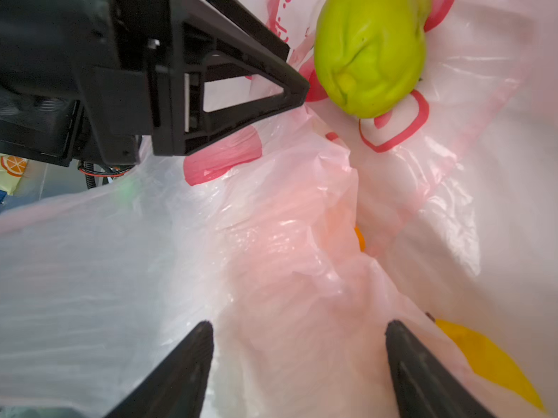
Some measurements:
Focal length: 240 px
fingertip distance (the green fruit @ (370, 58))	13.7 centimetres.
